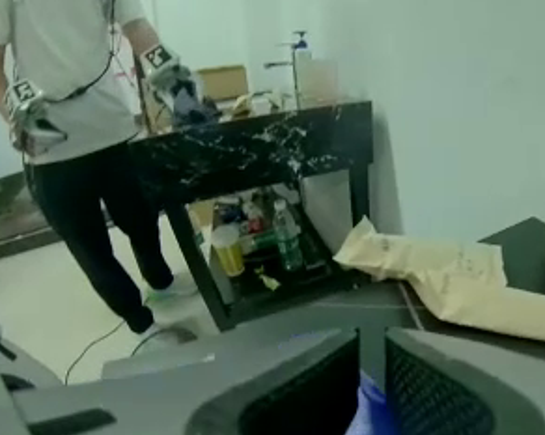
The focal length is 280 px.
Input: Distance from camera to the spot at pixel [486, 226]: does it exceed 80 centimetres?
A: No
B: Yes
Output: A
Input: Distance from camera to the spot at pixel [424, 159]: does it exceed 18 centimetres?
A: No
B: Yes
Output: B
Input: Distance from camera to the spot at pixel [400, 165]: does it exceed 20 centimetres?
A: Yes
B: No
Output: A
Input: Distance from camera to the spot at pixel [482, 316]: does it exceed 10 centimetres?
A: Yes
B: No
Output: A
Input: Distance from camera to the spot at pixel [454, 264]: does it exceed 11 centimetres?
A: No
B: Yes
Output: B
Input: Distance from camera to the spot at pixel [254, 42]: does it exceed 210 centimetres?
A: No
B: Yes
Output: A
Input: The spot at pixel [482, 316] and the spot at pixel [400, 165]: distance?
A: 44.5 centimetres
B: 24.0 centimetres
C: 82.7 centimetres
Output: A
Input: Camera distance of the spot at pixel [254, 53]?
A: 144.4 centimetres
B: 68.2 centimetres
C: 32.2 centimetres
Output: A
